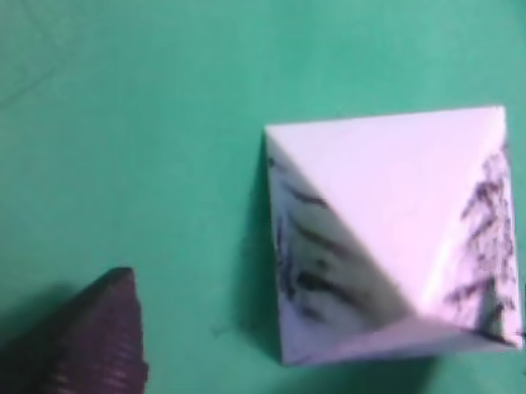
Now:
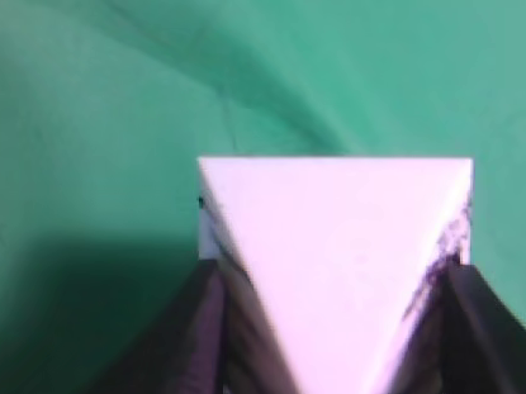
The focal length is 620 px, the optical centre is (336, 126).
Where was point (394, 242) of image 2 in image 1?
moved
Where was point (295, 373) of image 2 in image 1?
moved
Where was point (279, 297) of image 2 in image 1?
moved
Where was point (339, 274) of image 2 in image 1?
moved
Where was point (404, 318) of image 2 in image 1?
moved
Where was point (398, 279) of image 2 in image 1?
moved
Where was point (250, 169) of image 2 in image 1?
moved
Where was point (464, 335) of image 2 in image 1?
on the gripper
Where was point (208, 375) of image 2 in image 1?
on the gripper
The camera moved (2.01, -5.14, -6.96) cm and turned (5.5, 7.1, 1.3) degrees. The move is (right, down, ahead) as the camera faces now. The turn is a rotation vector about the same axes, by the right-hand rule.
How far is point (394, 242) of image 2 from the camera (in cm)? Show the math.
Match in image 1: it moved, so can't triangulate
Depth ≈ 10.6 cm
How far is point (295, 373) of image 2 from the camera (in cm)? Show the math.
Match in image 1: it moved, so can't triangulate
Depth ≈ 9.5 cm
